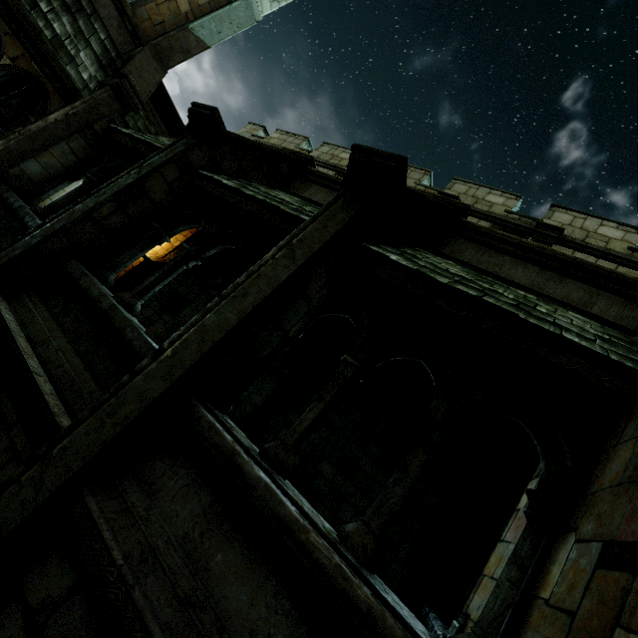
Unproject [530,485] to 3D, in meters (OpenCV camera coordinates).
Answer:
(2.34, 1.84, 3.52)

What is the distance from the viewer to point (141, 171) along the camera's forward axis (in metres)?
5.04

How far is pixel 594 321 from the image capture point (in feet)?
12.5

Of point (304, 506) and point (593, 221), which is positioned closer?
point (304, 506)

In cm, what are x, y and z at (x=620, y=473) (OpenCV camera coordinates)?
(187, 96, 198)

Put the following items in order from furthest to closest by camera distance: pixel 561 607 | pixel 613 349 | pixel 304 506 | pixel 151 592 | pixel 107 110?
pixel 107 110 > pixel 613 349 > pixel 304 506 > pixel 151 592 > pixel 561 607

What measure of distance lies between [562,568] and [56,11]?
10736 millimetres

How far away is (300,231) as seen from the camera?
3.48 metres

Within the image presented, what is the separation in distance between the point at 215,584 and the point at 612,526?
2357 millimetres

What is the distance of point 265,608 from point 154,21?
38.5 ft

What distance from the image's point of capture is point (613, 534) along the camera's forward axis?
1681 millimetres

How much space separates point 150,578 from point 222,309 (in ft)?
6.69

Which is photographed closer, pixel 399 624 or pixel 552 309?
pixel 399 624

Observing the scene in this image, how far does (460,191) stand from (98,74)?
33.0ft

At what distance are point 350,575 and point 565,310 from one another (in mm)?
3763

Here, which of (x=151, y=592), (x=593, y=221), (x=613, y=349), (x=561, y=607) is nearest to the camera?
(x=561, y=607)

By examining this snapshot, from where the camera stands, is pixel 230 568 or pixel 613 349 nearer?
pixel 230 568

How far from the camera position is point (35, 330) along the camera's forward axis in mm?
3943

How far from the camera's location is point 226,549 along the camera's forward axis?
2.16 meters

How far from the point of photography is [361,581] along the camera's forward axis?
1991 mm

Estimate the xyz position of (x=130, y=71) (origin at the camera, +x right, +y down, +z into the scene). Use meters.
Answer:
(-4.21, -5.51, 7.10)

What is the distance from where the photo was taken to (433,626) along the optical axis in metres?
3.54

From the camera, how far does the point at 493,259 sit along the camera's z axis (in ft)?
16.0
